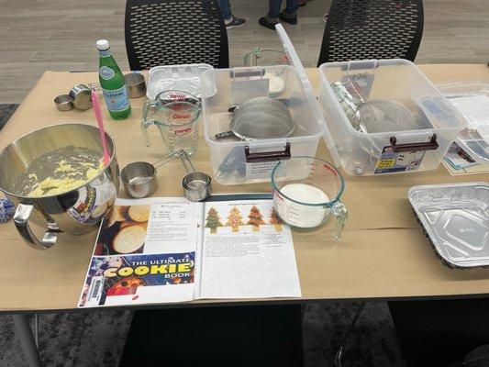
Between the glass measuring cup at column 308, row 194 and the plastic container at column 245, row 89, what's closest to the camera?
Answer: Pretty sure it's the glass measuring cup.
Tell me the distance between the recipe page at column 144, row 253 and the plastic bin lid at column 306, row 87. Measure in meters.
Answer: About 0.531 meters, straight-line.
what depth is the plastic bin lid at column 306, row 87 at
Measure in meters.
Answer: The plastic bin lid at column 306, row 87 sits about 1.238 meters away.
